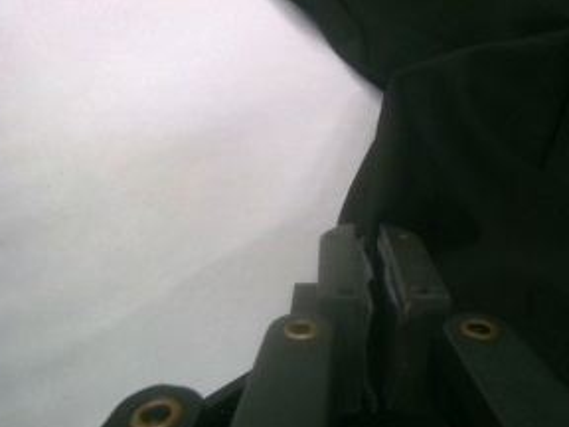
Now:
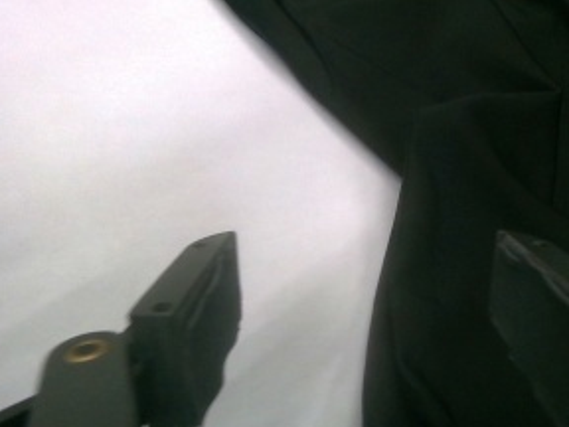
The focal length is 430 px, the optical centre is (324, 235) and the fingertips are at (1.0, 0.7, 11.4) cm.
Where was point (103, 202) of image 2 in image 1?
[136, 171]
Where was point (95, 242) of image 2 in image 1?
[130, 211]
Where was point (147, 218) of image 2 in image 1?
[180, 187]
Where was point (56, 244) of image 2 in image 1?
[92, 213]
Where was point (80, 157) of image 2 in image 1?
[111, 126]
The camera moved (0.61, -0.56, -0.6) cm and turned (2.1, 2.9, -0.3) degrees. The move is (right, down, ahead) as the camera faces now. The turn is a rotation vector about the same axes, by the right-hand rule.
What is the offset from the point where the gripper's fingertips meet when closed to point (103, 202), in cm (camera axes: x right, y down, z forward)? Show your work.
In image 1: (136, 171)
Lens distortion: small
With the camera's turn undone = (136, 171) rotated by (-2.1, -2.9, 0.3) degrees = (111, 185)
Shift in y = 185 - 202 = -17 px
Pixels from centre = 185 - 235 = -50 px
Depth = (focal length · move down - pixels from centre · move ahead) / shift = (430 · (-0.56) - (-50) · (-0.6)) / (-17) = (-240.8 - 30) / (-17) = -270.8 / (-17) = 15.9 cm
Right of the camera = (x - centre x) · depth / focal length = (103 - 324) · 15.9 / 430 = -8.2 cm
Down from the camera = (y - centre y) · depth / focal length = (202 - 235) · 15.9 / 430 = -1.2 cm
Offset = (right, down, depth) - fingertips = (-8.2, -1.2, 15.9) - (1.0, 0.7, 11.4) = (-9.2, -1.9, 4.5) cm
Between the fingers? no
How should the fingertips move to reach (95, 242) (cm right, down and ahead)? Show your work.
In image 1: (130, 211)
Lens distortion: small
With the camera's turn undone = (130, 211) rotated by (-2.1, -2.9, 0.3) degrees = (104, 225)
Shift in y = 225 - 242 = -17 px
Pixels from centre = 225 - 235 = -10 px
Depth = (focal length · move down - pixels from centre · move ahead) / shift = (430 · (-0.56) - (-10) · (-0.6)) / (-17) = (-240.8 - 6) / (-17) = -246.8 / (-17) = 14.5 cm
Right of the camera = (x - centre x) · depth / focal length = (95 - 324) · 14.5 / 430 = -7.7 cm
Down from the camera = (y - centre y) · depth / focal length = (242 - 235) · 14.5 / 430 = 0.2 cm
Offset = (right, down, depth) - fingertips = (-7.7, 0.2, 14.5) - (1.0, 0.7, 11.4) = (-8.7, -0.5, 3.1) cm
Between the fingers? no
